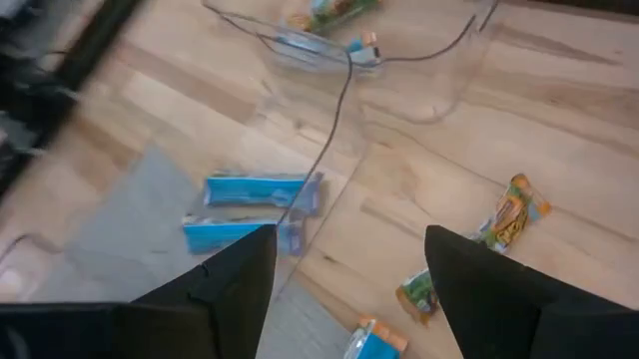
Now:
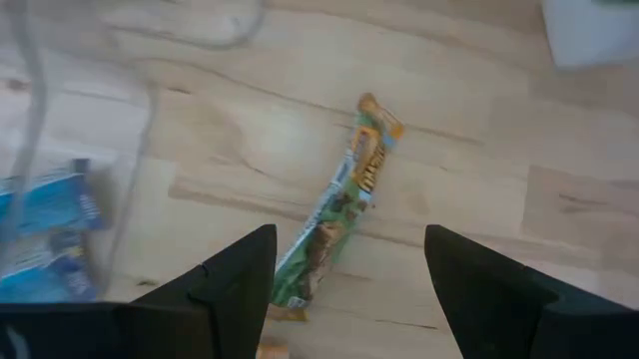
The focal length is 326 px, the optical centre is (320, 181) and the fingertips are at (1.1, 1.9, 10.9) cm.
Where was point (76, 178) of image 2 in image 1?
[314, 182]
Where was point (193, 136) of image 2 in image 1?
[386, 175]
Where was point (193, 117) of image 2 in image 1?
[389, 163]
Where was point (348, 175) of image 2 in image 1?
[489, 228]
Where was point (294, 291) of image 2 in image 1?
[425, 296]
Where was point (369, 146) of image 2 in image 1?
[512, 211]
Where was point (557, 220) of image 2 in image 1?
out of view
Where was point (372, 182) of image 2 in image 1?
[509, 240]
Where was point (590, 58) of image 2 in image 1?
out of view
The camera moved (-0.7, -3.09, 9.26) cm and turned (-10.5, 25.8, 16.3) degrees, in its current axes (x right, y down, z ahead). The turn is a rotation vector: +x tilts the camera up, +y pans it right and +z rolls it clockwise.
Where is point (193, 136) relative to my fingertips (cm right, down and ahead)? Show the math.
Same point in image 1: (386, 175)
Lens distortion: small
With the camera's turn undone = (386, 175) rotated by (10.5, -25.8, -16.3) degrees = (224, 116)
Shift in x = 224 - 193 = 31 px
Pixels from centre = 224 - 320 = -96 px
Depth = (focal length * move right - pixels from centre * move ahead) / shift = (326 * (-0.7) - (-96) * 9.26) / 31 = (-228.2 - (-888.96)) / 31 = 660.76 / 31 = 21.3 cm
Right of the camera = (x - centre x) * depth / focal length = (193 - 320) * 21.3 / 326 = -8.3 cm
Down from the camera = (y - centre y) * depth / focal length = (136 - 181) * 21.3 / 326 = -2.9 cm
From the fingertips = (right, down, depth) - fingertips = (-8.3, -2.9, 21.3) - (1.1, 1.9, 10.9) = (-9.4, -4.8, 10.4) cm
If I closed now, would that point be between the fingertips? no
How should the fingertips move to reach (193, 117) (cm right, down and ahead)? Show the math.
Same point in image 1: (389, 163)
Lens distortion: small
With the camera's turn undone = (389, 163) rotated by (10.5, -25.8, -16.3) degrees = (224, 103)
Shift in x = 224 - 193 = 31 px
Pixels from centre = 224 - 320 = -96 px
Depth = (focal length * move right - pixels from centre * move ahead) / shift = (326 * (-0.7) - (-96) * 9.26) / 31 = (-228.2 - (-888.96)) / 31 = 660.76 / 31 = 21.3 cm
Right of the camera = (x - centre x) * depth / focal length = (193 - 320) * 21.3 / 326 = -8.3 cm
Down from the camera = (y - centre y) * depth / focal length = (117 - 181) * 21.3 / 326 = -4.2 cm
From the fingertips = (right, down, depth) - fingertips = (-8.3, -4.2, 21.3) - (1.1, 1.9, 10.9) = (-9.4, -6.1, 10.4) cm
If I closed now, would that point be between the fingertips? no
